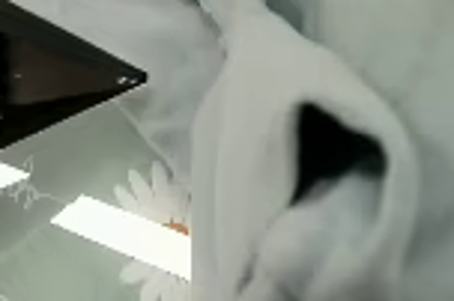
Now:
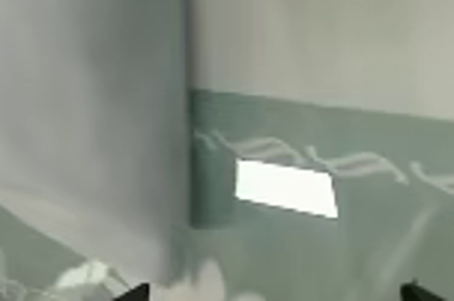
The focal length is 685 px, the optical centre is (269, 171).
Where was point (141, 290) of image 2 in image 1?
on the gripper
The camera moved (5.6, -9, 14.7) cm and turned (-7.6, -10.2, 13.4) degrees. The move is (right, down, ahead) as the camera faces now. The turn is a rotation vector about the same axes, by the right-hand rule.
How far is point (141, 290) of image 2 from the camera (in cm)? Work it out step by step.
In image 1: it moves with the camera, so can't triangulate
Depth by eye: about 18.9 cm
